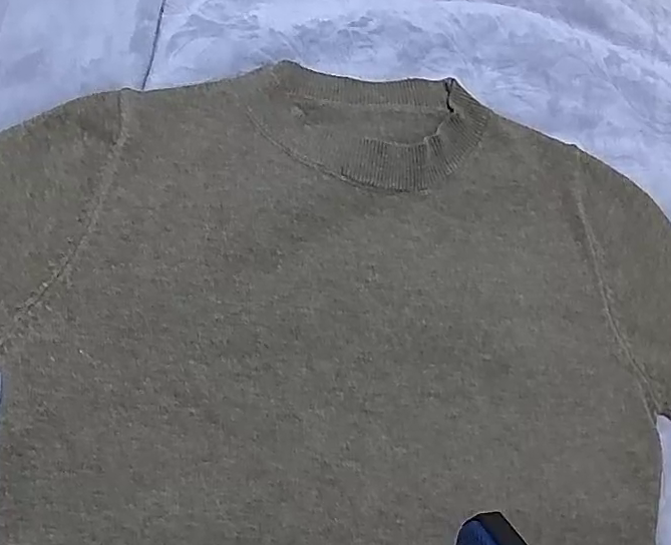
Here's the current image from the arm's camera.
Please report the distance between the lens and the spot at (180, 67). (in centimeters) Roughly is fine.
38 cm
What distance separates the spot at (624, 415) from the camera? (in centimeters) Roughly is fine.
31 cm
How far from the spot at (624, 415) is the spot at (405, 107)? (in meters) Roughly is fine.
0.23 m
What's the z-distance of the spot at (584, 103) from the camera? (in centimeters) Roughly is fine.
43 cm
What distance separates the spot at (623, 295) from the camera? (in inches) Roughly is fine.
14 in
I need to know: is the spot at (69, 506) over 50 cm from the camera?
Nope
